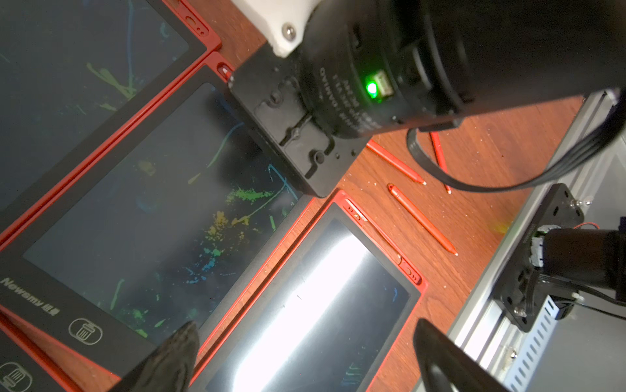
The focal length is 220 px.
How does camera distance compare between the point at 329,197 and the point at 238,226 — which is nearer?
the point at 238,226

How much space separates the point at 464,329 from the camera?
248 millimetres

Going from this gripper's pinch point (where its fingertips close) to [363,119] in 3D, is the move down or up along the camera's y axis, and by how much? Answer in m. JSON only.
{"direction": "up", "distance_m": 0.084}

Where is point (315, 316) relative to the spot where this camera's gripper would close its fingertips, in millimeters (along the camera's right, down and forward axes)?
(6, 47, 104)

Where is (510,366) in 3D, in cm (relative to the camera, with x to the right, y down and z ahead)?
(24.3, 18.5, 26.3)

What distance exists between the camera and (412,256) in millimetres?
235

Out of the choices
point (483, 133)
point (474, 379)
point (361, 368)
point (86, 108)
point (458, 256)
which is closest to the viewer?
point (474, 379)

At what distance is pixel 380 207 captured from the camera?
226 mm

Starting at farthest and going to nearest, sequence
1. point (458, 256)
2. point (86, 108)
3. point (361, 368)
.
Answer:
point (458, 256) → point (361, 368) → point (86, 108)

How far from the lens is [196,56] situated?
0.591 feet

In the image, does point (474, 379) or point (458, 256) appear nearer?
point (474, 379)

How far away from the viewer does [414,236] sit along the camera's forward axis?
0.779ft

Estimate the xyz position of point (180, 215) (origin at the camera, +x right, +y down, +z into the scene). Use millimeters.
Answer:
(-101, 10, 172)

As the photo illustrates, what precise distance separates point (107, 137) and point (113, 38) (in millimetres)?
70

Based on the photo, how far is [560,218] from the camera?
29.6cm

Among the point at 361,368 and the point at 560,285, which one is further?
the point at 560,285

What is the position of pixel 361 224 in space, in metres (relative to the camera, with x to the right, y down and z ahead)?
(0.052, 0.022, 0.217)

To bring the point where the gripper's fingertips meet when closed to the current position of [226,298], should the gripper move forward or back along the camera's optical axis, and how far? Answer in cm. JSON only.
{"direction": "forward", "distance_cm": 8.3}

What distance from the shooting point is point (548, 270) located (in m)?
0.27

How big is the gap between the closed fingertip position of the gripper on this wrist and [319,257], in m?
0.11

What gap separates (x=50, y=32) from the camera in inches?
6.03

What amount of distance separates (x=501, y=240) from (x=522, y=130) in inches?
5.71

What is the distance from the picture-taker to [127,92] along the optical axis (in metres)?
0.17

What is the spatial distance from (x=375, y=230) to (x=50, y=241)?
10.02 inches

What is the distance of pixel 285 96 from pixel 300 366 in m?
0.20

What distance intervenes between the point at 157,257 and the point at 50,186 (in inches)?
3.21

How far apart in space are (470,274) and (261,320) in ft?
0.79
